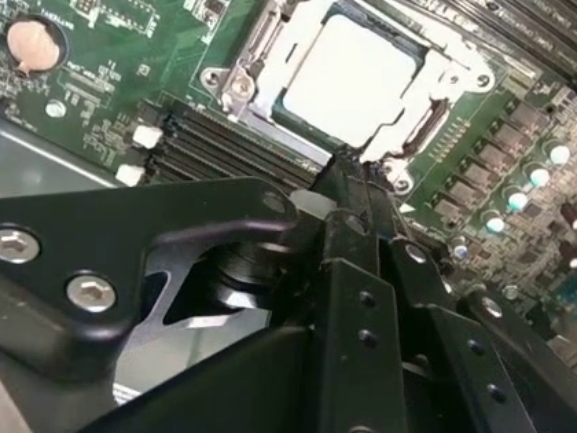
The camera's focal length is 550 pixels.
true distance the point at (557,178) to the cpu located at (351,77):
10.4 cm
lens-to-cpu located at (351,77) distance:
21.0 cm
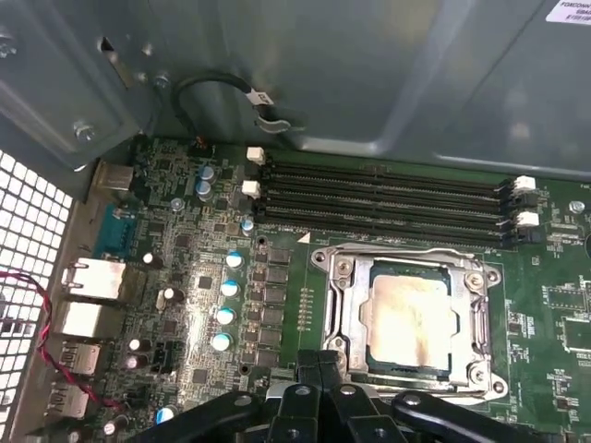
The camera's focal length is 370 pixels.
true distance the silvery cpu cover located at (356,313) to the point at (551,138):
13.2 cm
lens-to-point at (307,333) distance:
18.6 cm
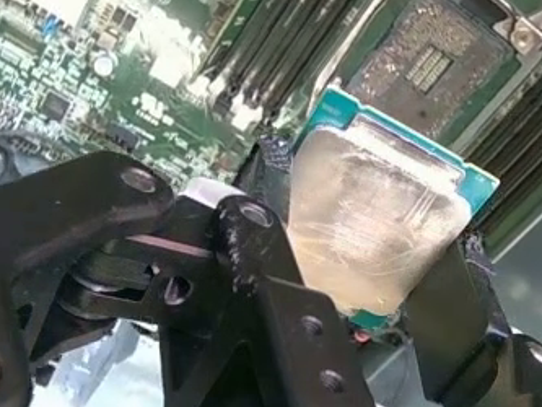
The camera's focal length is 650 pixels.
true distance the point at (529,370) to the point at (21,165):
29.8 cm
lens-to-point at (238,5) distance:
27.5 cm
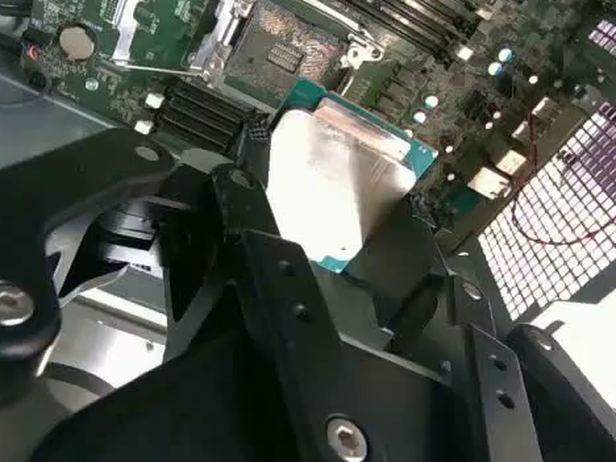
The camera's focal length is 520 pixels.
true distance the point at (158,29) to the cpu cover located at (173,13):
1.4 cm
lens-to-point at (250,452) distance:
6.4 cm
